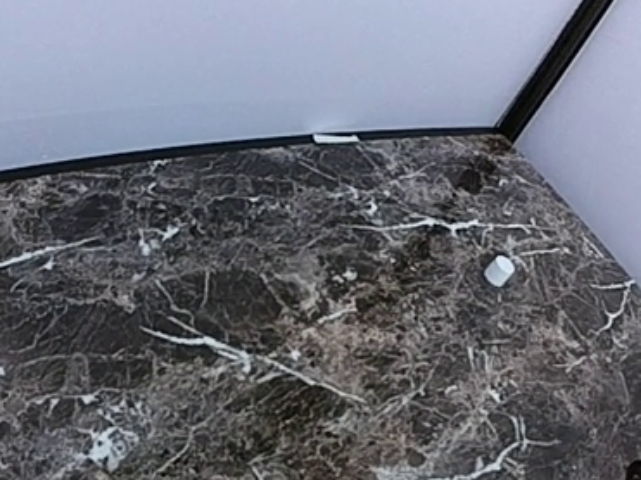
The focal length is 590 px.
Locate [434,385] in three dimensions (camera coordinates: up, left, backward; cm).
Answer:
(-11.7, -9.3, -46.5)

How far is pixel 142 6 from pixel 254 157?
0.198 metres

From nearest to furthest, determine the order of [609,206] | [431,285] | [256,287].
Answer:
[256,287] → [431,285] → [609,206]

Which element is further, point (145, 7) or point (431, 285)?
point (431, 285)

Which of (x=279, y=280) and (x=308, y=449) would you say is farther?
(x=279, y=280)

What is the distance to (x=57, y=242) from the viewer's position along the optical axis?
1.371 feet

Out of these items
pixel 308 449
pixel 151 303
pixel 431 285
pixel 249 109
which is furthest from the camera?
pixel 249 109

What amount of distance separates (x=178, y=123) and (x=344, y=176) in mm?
180

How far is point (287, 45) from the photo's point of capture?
55.1cm

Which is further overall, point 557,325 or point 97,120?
point 557,325

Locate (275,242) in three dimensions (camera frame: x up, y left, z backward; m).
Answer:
(-0.002, 0.038, -0.508)

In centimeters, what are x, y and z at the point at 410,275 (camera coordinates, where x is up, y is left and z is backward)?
(-3.2, -8.4, -54.8)

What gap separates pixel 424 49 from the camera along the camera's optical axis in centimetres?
67.2

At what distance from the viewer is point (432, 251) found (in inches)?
23.18

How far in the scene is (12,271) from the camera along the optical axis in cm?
38.2

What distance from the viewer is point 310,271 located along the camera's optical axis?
1.644 ft

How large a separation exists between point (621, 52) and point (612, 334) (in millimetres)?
430

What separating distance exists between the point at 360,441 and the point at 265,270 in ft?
0.523

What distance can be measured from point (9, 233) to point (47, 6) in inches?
6.80

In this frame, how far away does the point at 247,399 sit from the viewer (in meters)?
0.390

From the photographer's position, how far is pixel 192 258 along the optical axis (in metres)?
0.459

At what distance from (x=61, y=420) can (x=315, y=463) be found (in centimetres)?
16.8

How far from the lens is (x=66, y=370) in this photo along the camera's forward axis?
1.146ft
